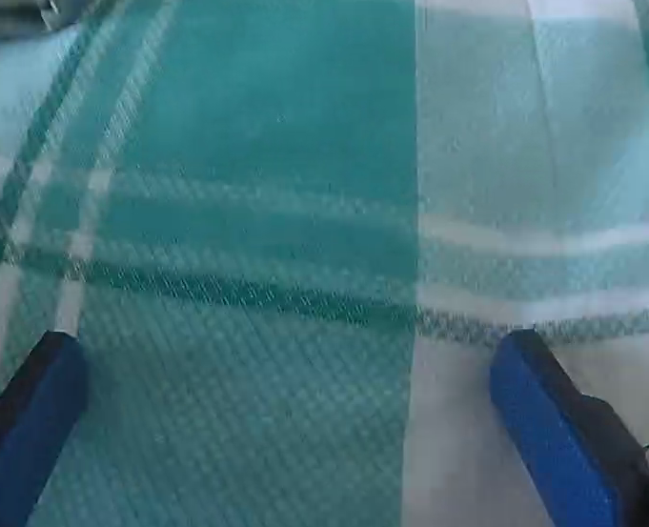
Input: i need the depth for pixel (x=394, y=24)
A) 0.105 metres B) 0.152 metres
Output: B
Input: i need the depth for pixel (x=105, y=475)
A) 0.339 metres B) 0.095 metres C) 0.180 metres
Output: B
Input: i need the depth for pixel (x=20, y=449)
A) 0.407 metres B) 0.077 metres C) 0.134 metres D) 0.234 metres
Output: B
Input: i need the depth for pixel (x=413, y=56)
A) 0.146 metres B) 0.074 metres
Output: A
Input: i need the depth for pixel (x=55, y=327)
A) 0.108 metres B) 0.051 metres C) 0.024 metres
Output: A
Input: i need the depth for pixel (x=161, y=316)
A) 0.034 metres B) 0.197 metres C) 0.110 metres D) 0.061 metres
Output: C
